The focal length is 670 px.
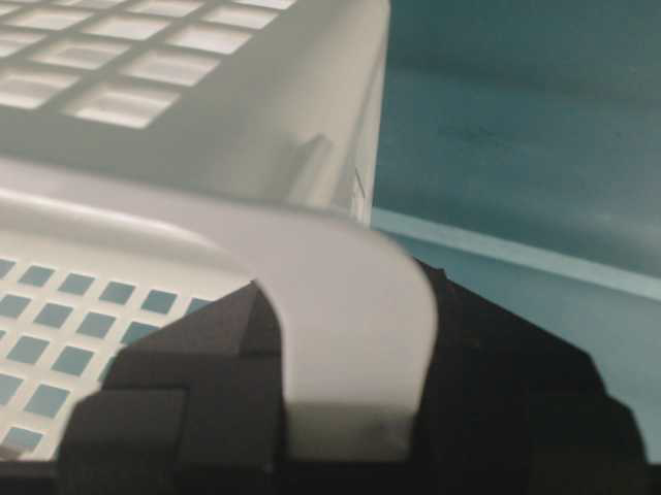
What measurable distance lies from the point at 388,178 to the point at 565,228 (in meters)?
0.100

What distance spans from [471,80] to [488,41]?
0.020 metres

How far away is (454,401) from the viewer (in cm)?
9.2

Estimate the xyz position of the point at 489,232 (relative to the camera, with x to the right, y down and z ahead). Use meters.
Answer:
(0.091, -0.014, 0.377)

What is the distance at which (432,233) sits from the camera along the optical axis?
0.386 metres

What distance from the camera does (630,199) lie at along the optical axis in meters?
0.351

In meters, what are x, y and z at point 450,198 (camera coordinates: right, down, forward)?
(0.069, -0.033, 0.373)

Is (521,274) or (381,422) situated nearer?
(381,422)

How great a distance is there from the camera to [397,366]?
8.9 cm

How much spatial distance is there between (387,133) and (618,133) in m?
0.117

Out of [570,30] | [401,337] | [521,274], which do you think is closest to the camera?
[401,337]

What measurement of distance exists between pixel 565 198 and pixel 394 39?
0.124 metres

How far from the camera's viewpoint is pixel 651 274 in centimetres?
36.7

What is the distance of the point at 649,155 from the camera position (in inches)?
13.35

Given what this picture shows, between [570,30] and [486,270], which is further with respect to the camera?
[486,270]

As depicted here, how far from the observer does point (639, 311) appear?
379 mm

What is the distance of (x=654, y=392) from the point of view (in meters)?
0.401

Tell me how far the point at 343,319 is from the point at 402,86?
28.3 cm

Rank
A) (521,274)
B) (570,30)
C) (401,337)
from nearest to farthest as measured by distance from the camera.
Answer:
(401,337)
(570,30)
(521,274)

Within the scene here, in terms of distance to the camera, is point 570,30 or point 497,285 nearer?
point 570,30

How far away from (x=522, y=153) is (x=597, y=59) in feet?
0.188

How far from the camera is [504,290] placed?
1.286 ft

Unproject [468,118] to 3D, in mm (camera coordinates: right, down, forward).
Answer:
(74, -73, 351)
